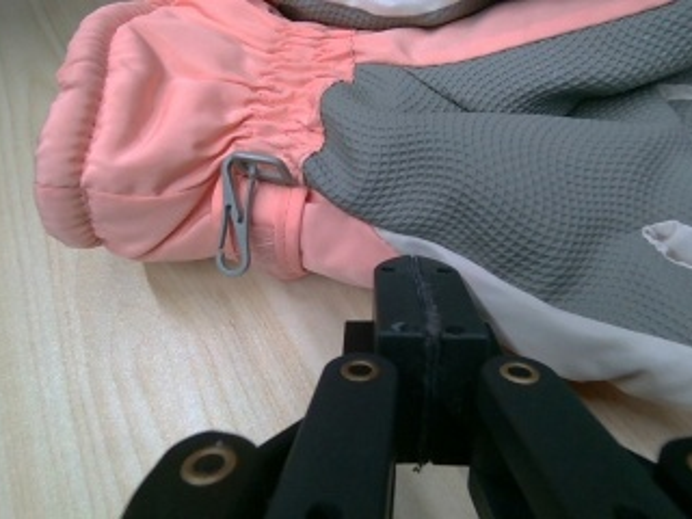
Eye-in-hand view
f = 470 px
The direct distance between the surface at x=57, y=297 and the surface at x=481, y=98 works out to 13.2 cm.
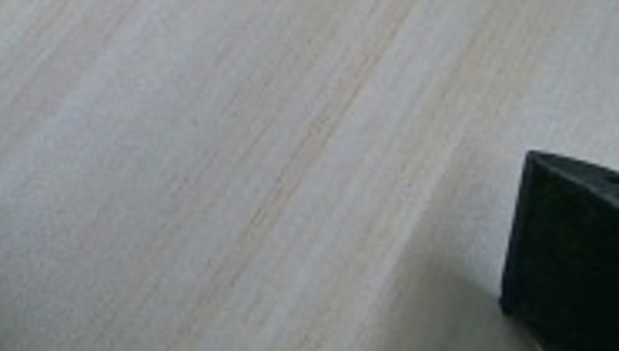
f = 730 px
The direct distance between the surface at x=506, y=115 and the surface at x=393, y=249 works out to 3.2 cm.
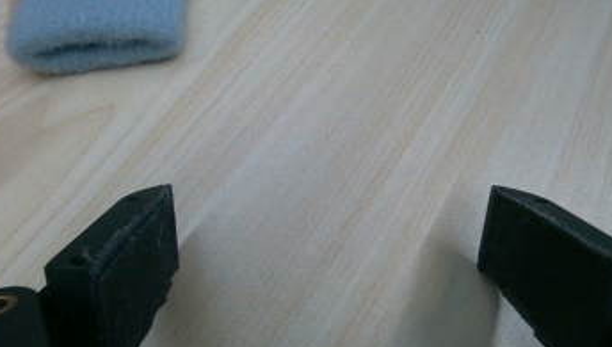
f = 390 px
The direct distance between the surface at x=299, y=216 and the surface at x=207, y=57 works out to 7.0 cm.
